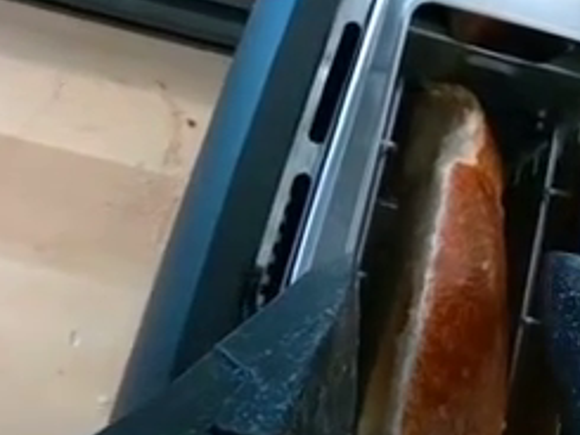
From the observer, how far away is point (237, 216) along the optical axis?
0.399ft

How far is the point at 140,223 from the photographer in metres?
0.30

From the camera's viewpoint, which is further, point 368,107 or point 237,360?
point 368,107

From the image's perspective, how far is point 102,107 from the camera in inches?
12.42

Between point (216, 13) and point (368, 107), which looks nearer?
point (368, 107)

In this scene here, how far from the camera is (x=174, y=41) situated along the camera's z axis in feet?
1.06

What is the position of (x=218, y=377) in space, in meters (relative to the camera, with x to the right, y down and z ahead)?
(-0.006, 0.014, 0.071)

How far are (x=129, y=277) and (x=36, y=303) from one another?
0.110 ft

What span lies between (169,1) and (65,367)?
146 mm

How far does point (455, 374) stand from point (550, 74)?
55 mm

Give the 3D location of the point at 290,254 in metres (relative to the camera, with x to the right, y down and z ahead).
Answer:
(0.001, 0.005, 0.119)

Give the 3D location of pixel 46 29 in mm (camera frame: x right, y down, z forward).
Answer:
(-97, -77, 322)

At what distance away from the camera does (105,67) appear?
319 millimetres

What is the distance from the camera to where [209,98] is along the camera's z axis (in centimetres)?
31.8

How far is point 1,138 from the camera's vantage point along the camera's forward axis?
312 millimetres

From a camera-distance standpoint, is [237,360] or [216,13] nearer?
[237,360]

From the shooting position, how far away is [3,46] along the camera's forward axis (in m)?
0.32

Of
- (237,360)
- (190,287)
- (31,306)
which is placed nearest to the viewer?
(237,360)

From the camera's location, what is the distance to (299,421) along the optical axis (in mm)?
66

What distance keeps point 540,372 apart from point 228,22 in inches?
9.11

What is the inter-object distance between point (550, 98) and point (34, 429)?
22.8 centimetres

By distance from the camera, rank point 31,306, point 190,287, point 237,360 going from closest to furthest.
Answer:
1. point 237,360
2. point 190,287
3. point 31,306
